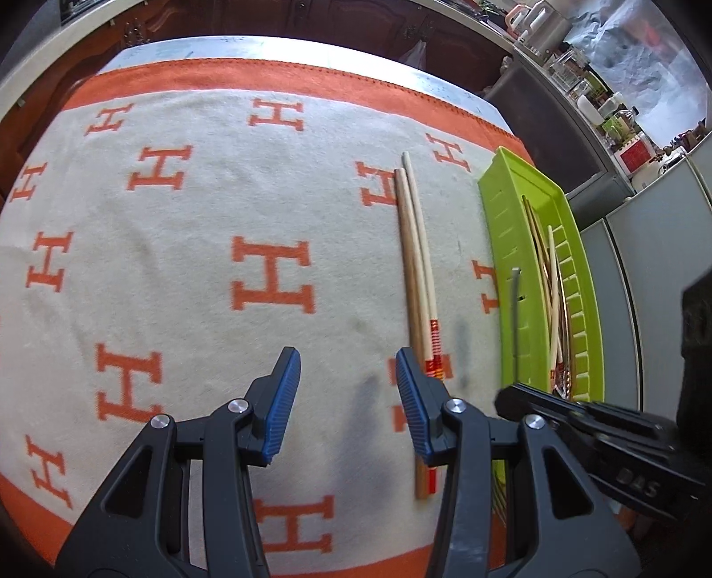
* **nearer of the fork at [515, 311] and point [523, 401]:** Point [523, 401]
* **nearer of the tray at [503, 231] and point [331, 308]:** Point [331, 308]
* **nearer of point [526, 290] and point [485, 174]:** Point [526, 290]
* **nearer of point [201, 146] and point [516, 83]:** Point [201, 146]
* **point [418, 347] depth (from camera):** 16.2 centimeters
